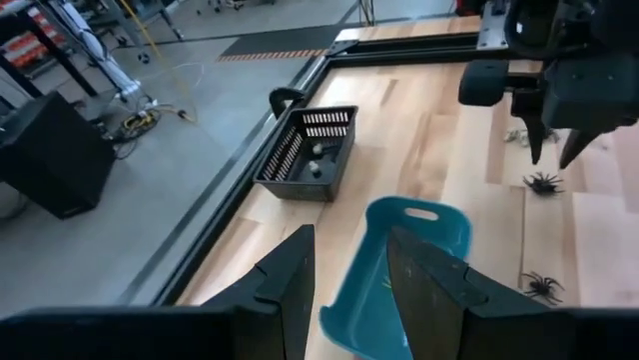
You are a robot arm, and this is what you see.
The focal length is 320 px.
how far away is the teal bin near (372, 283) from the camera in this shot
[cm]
33 centimetres.
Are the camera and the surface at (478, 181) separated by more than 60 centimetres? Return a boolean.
False
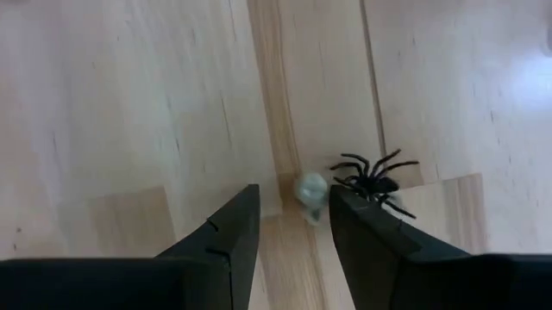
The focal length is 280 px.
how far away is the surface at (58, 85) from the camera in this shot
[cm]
10 centimetres.
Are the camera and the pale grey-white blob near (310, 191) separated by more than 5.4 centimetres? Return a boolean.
True
